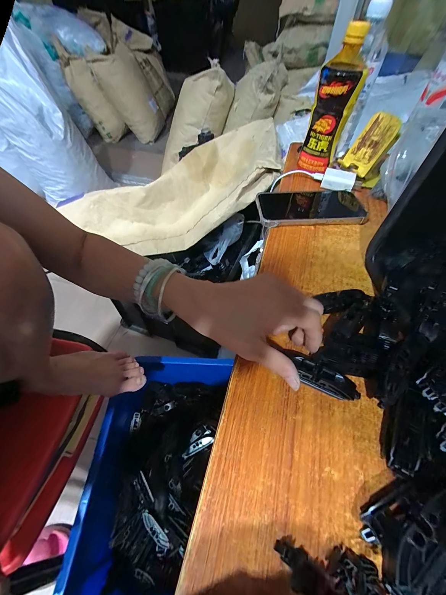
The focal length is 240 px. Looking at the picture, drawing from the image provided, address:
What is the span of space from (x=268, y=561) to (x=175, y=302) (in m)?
0.194

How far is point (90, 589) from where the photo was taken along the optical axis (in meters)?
0.395

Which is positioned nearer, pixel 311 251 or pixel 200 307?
pixel 200 307

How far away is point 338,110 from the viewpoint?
36.3 centimetres

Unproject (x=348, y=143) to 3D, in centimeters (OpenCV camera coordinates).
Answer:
(26.4, -32.6, 49.9)

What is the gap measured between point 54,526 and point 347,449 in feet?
2.540

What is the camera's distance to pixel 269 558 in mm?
159

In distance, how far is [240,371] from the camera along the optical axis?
0.763ft

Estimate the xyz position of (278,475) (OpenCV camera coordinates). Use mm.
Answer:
(44, 140, 185)

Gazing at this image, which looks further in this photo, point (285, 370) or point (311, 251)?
point (311, 251)

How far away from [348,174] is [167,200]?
51.5 centimetres

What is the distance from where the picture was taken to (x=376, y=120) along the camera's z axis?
0.391 m

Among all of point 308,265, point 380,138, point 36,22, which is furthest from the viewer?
point 36,22

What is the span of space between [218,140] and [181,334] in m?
0.608

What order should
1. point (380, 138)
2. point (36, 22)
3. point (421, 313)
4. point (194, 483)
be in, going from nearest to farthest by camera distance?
1. point (421, 313)
2. point (380, 138)
3. point (194, 483)
4. point (36, 22)

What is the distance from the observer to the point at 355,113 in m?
0.431

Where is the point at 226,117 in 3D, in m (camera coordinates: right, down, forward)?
(0.017, -0.948, 1.246)

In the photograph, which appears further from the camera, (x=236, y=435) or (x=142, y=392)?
(x=142, y=392)

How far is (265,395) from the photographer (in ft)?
0.728

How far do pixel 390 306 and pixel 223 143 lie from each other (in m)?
0.681

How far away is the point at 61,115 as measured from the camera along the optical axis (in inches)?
43.07

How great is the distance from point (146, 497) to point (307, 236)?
0.576m

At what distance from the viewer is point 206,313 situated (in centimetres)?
18.8
